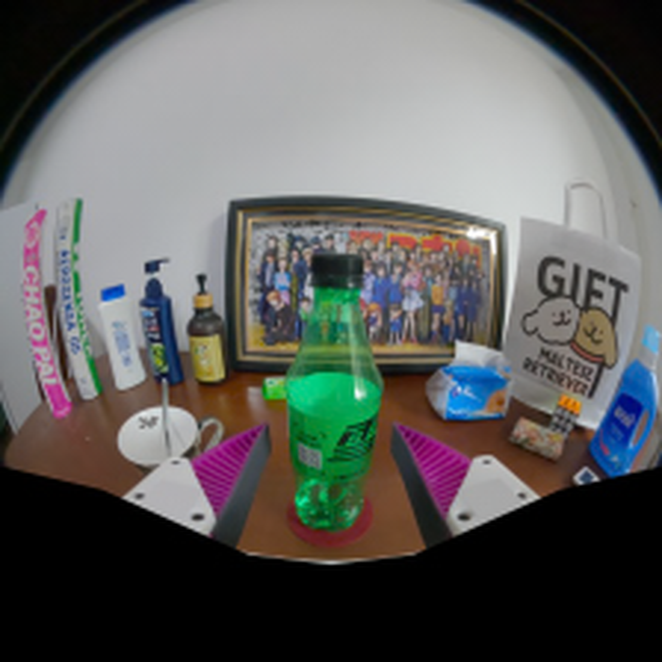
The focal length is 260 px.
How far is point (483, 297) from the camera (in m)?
0.516
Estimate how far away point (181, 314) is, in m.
0.569
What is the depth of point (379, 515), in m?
0.218
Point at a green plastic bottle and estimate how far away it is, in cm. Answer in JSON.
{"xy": [335, 385], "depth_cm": 14.4}
